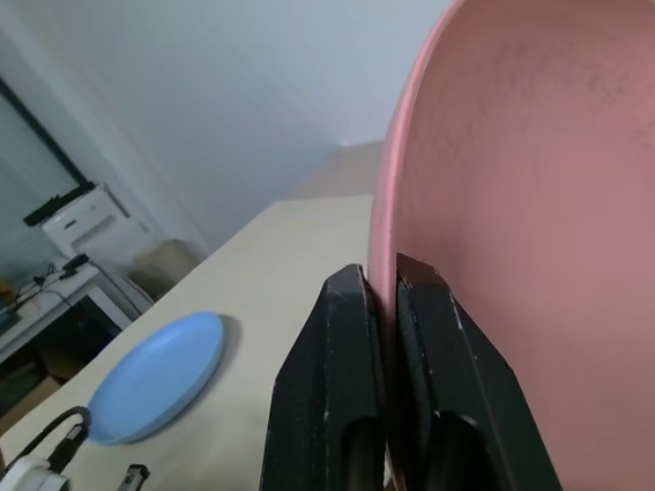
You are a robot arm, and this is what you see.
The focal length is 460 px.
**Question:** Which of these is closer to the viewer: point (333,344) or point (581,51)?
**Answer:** Should be point (333,344).

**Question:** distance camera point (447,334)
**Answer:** Estimated at 67 millimetres.

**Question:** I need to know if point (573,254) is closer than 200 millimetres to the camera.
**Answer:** Yep.

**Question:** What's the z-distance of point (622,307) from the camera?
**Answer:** Approximately 139 millimetres.

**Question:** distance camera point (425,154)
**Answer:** 117 millimetres from the camera.

